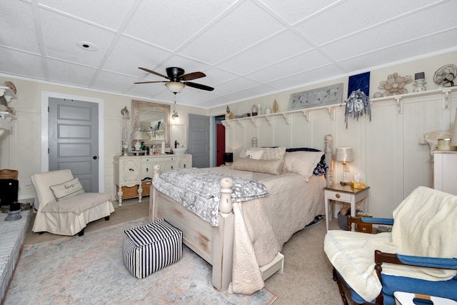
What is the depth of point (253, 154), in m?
3.52
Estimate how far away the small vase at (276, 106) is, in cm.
406.1
